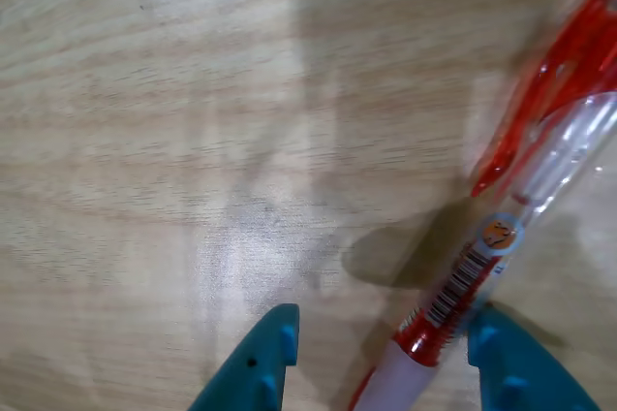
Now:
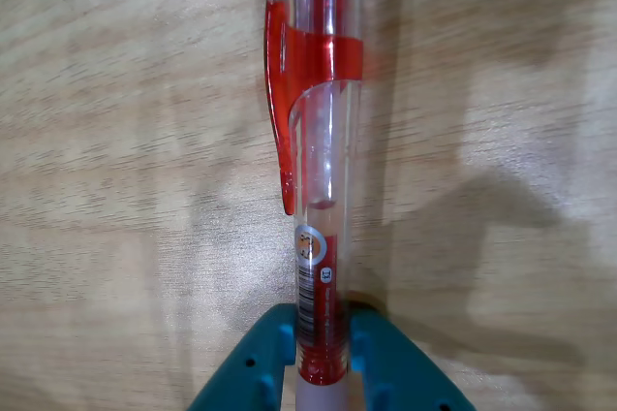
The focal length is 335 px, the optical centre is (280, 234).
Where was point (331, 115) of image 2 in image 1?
moved
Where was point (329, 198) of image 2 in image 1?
moved
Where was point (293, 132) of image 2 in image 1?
moved
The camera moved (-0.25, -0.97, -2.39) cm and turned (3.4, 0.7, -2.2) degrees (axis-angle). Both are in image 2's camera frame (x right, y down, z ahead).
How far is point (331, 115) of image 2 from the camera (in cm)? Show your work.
Same point in image 1: it moved, so can't triangulate
Depth by eye ≈ 9.9 cm
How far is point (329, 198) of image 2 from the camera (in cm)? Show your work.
Same point in image 1: it moved, so can't triangulate
Depth by eye ≈ 10.6 cm
